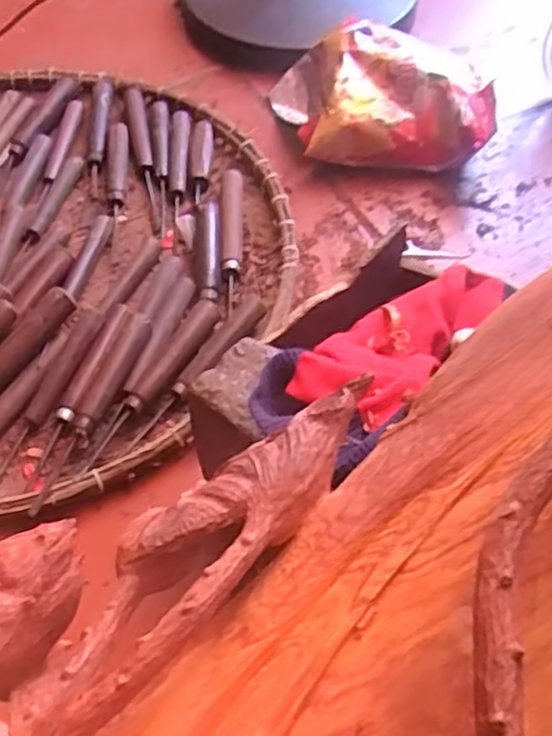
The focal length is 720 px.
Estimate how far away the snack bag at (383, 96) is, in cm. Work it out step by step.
Opposite edges: (269, 93), (496, 107)
Actual size: about 22.1 cm
Size in the image = sqrt((496 - 269)^2 + (107 - 93)^2) = 227 px
Distance from the camera = focal length * actual size / size in the image = 720 * 22.1 / 227 = 70.1 cm
